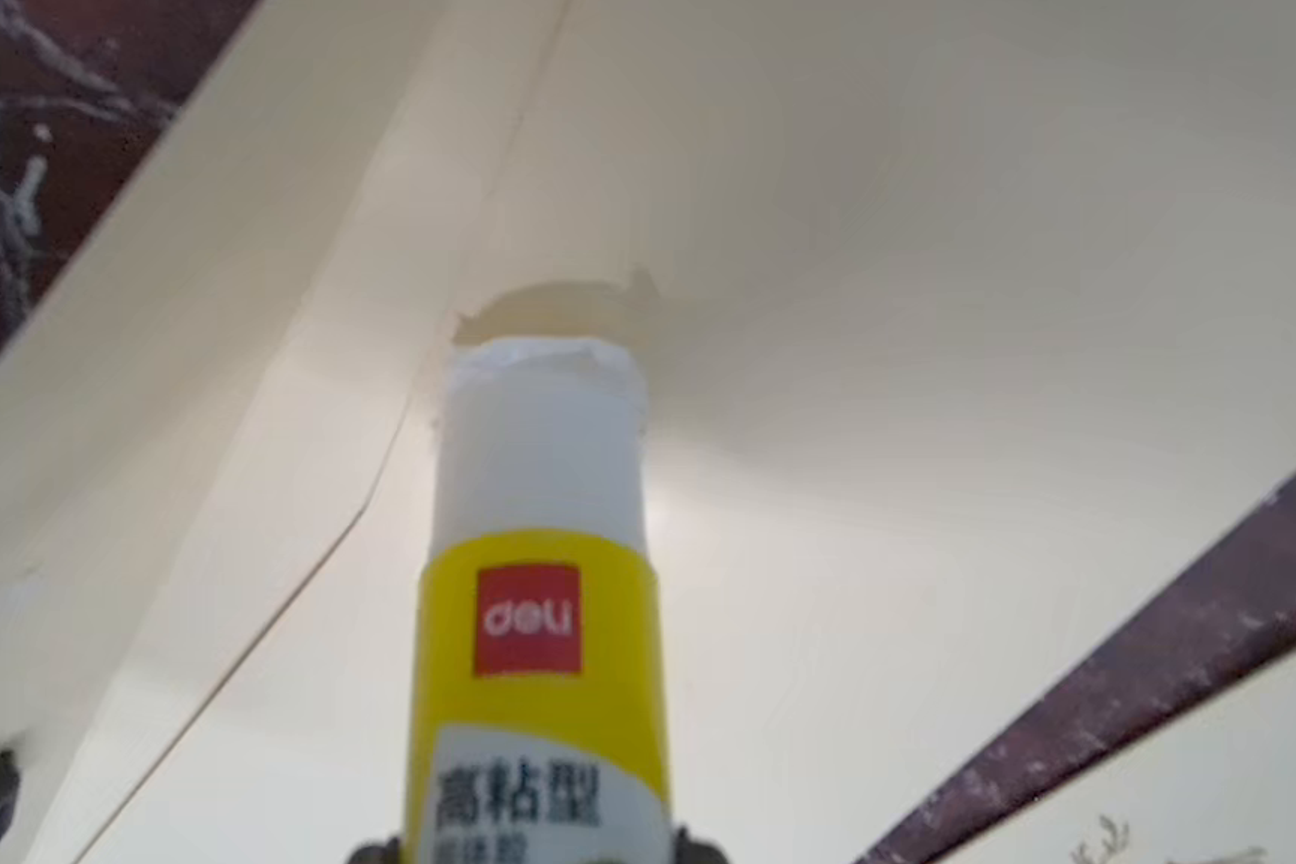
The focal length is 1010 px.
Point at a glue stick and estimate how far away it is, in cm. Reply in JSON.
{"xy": [540, 664], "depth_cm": 9.0}
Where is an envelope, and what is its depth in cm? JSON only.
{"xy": [1061, 26], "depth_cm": 10.0}
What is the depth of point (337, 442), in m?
0.127
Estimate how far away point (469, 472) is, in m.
0.104
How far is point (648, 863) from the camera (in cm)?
8.3
